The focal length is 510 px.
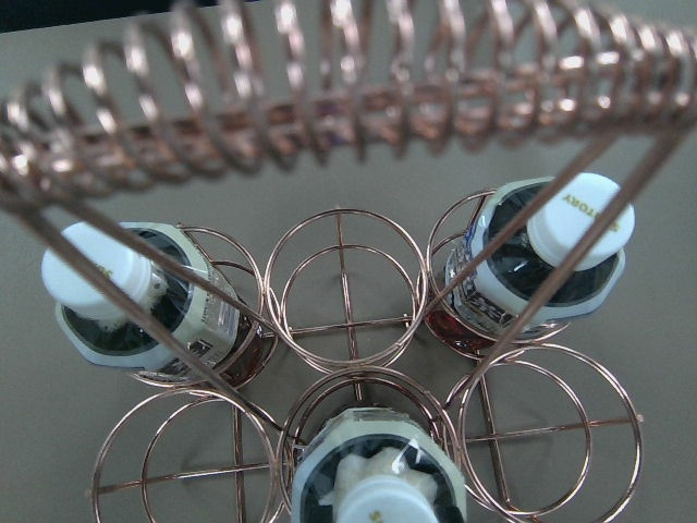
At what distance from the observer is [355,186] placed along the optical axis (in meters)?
0.414

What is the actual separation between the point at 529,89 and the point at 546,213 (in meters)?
0.120

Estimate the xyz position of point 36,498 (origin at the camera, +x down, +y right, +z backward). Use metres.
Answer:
(0.158, -0.211, -0.340)

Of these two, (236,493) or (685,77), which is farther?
(236,493)

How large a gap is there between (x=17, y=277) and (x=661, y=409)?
0.486m

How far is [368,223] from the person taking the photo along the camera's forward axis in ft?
1.327

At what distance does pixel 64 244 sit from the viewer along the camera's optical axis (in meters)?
0.078

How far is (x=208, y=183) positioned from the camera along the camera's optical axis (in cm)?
41.5

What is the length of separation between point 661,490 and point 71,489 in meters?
0.396

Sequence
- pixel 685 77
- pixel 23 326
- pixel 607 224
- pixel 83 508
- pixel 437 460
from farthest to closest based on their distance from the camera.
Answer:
pixel 23 326
pixel 83 508
pixel 437 460
pixel 607 224
pixel 685 77

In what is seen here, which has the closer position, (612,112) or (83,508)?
(612,112)

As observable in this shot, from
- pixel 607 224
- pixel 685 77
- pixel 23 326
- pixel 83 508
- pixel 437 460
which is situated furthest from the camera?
pixel 23 326

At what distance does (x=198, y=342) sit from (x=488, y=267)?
124 mm

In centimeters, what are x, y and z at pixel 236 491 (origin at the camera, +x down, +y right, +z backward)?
(15.2, -7.5, -33.8)

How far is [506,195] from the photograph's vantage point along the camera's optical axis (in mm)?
210

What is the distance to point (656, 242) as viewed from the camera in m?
0.393

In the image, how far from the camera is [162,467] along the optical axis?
345 millimetres

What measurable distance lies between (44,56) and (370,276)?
365 mm

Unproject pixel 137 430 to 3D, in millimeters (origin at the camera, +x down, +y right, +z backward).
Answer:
(116, -148, -354)

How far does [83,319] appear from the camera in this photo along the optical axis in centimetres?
19.0

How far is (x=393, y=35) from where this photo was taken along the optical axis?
0.465m

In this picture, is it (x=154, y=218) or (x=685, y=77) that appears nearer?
(x=685, y=77)

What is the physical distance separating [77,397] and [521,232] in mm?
327
